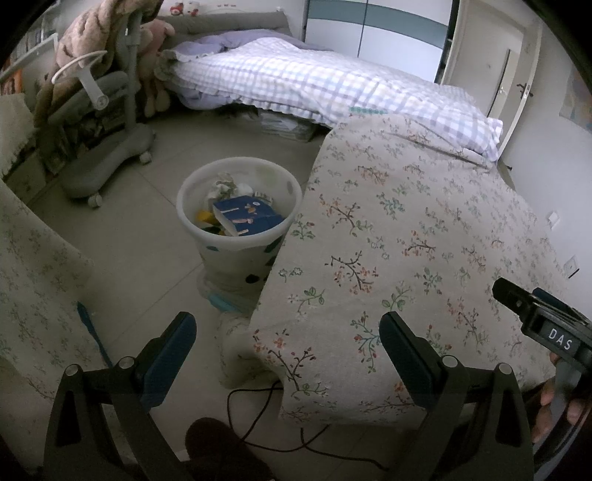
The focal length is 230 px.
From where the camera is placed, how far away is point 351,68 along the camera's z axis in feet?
1.81

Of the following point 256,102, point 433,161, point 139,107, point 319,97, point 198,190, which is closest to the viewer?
point 198,190

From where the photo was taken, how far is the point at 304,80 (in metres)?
0.59

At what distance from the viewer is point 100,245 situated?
0.57m

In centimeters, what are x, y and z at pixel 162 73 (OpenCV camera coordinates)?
(-73.0, -101.5, 85.4)

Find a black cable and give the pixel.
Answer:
[260, 415]

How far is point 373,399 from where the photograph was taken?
15.4 cm

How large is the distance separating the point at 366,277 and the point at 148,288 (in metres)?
0.55

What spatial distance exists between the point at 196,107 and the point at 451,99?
126.8 cm

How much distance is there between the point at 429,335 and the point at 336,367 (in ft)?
0.34

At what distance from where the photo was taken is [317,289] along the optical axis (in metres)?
0.21

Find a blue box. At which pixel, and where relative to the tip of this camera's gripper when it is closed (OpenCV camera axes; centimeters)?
[246, 218], offset (-5.6, -7.4, 15.8)

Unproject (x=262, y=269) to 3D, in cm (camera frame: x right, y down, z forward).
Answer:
(-4.2, 3.0, 34.3)

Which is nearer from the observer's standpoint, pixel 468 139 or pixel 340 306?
pixel 340 306

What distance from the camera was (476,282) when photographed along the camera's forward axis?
228 millimetres

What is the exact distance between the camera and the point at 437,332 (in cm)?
18.7

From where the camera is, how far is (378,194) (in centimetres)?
31.0

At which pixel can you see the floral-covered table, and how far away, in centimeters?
(426, 237), 26.7 centimeters

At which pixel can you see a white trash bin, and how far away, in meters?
(237, 255), 0.282 meters

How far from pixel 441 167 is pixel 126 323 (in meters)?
0.84

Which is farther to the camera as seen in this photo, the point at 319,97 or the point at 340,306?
the point at 319,97
